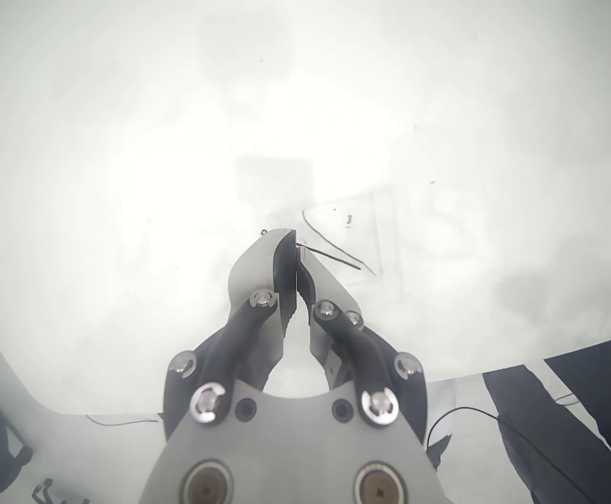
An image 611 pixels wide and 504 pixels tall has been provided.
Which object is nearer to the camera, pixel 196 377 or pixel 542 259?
pixel 196 377

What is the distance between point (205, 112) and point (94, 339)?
27.5 centimetres

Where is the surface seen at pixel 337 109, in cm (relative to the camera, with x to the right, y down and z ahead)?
(3.2, -11.3, 17.7)

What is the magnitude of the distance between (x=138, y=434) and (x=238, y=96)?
1993 millimetres

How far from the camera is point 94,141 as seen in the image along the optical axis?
7.36 inches

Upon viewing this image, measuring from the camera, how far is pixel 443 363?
0.253 metres

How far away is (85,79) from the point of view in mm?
171

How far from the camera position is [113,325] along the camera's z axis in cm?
24.4

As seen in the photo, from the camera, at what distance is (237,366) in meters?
0.067

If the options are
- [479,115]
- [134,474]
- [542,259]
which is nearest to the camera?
[479,115]

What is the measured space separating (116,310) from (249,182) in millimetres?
202

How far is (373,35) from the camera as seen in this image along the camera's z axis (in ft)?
0.525

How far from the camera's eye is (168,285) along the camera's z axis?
0.747 ft

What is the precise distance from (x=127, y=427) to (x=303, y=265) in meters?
1.971

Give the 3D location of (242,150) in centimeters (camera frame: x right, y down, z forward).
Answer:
(-4.5, -8.5, 18.8)

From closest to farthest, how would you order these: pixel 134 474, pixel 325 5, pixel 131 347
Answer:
pixel 325 5, pixel 131 347, pixel 134 474

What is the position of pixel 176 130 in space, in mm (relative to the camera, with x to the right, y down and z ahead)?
(-99, -101, 184)

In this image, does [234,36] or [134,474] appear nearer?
[234,36]

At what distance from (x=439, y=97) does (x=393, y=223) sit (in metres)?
0.105

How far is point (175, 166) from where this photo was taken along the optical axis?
0.633 feet

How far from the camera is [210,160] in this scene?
0.191 meters

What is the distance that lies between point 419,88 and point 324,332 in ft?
0.652
